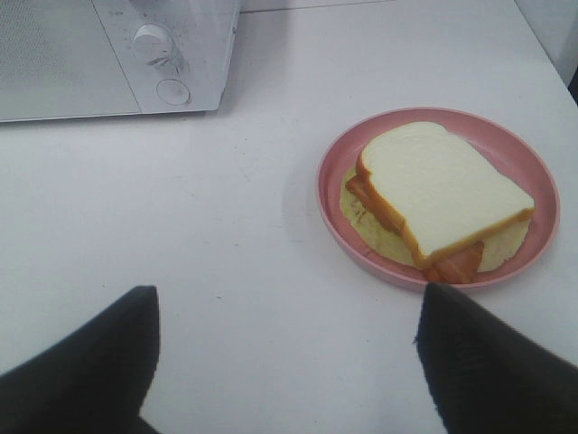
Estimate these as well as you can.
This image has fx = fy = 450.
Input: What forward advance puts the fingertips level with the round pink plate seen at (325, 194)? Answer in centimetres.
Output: about 29.5 cm
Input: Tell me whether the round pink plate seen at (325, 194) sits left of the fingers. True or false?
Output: false
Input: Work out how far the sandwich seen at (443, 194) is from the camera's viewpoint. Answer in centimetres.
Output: about 37.5 cm
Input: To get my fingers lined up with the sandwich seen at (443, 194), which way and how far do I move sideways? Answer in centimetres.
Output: 13.3 cm right
